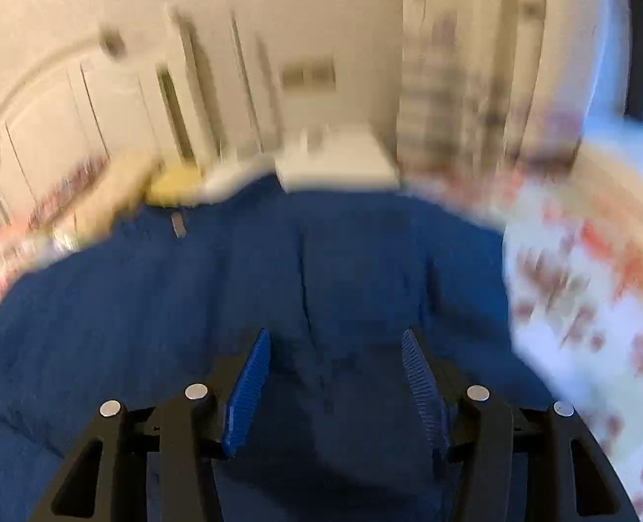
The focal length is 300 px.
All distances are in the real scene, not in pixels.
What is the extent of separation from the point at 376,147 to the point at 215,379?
2.718 ft

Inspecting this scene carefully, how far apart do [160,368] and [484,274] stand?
0.183m

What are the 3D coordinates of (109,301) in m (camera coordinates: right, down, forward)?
(-0.143, 0.027, 0.165)

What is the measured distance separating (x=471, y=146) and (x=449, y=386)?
0.627 metres

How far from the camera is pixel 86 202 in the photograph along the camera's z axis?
27.80 inches

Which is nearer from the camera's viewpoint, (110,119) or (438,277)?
(438,277)

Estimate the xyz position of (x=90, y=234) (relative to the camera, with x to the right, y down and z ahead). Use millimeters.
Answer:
(-630, -71, 642)

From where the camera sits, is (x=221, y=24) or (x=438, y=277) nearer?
(x=438, y=277)

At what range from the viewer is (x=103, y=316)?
156 mm

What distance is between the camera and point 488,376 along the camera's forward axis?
11.4cm

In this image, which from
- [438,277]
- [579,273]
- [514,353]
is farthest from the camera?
[579,273]

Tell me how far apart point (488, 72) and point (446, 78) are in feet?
0.565

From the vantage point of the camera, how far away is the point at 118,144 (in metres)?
0.896

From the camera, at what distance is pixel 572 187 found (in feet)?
0.903

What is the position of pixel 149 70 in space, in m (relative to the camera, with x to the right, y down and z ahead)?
(-0.576, -0.625, 0.731)

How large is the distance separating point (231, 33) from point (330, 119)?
45.5 centimetres

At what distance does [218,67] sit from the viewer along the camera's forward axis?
31.37 inches

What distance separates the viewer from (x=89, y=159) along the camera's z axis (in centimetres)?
90.9

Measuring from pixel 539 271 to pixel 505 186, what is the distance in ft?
0.460

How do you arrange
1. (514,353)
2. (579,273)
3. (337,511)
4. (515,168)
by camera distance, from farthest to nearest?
(515,168)
(579,273)
(514,353)
(337,511)

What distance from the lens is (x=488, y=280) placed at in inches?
6.10

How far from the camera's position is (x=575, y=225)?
22.8 cm
